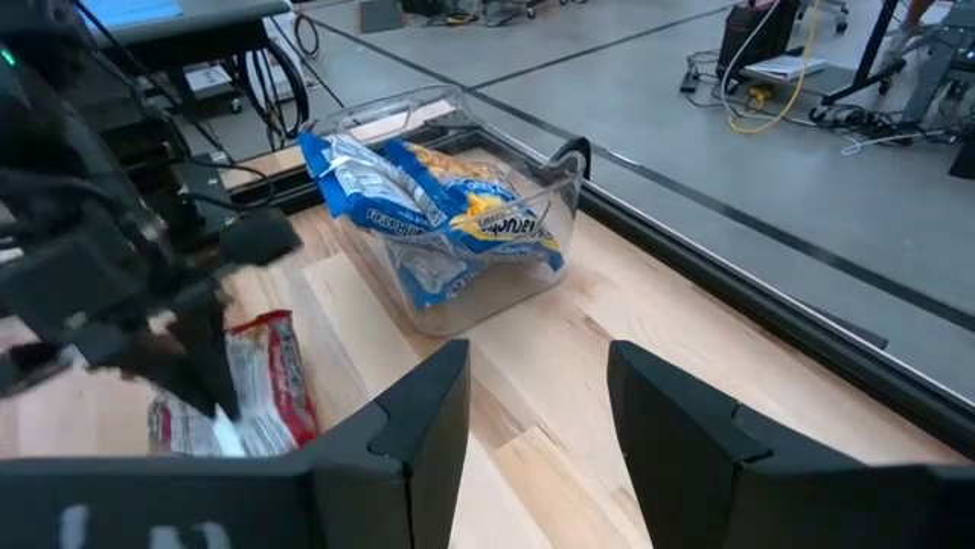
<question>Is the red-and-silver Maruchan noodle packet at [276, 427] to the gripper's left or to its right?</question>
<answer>Left.</answer>
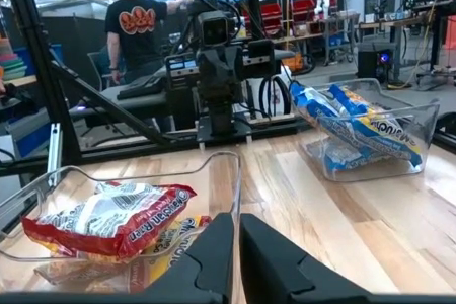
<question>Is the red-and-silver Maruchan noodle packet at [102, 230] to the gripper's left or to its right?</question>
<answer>Left.</answer>
